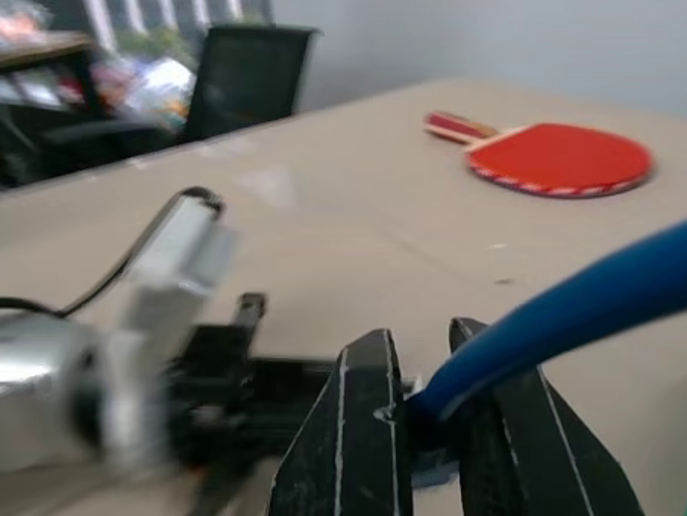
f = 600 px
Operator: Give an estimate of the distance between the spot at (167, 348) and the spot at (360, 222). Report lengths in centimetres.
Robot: 25.6 cm
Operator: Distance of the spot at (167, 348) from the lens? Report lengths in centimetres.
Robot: 22.7 cm
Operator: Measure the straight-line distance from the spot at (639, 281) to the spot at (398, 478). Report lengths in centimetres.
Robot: 3.1 cm
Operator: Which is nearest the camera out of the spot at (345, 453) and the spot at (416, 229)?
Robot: The spot at (345, 453)
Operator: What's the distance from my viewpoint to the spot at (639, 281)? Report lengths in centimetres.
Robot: 4.8 cm
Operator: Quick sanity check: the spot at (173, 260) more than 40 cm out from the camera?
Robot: No
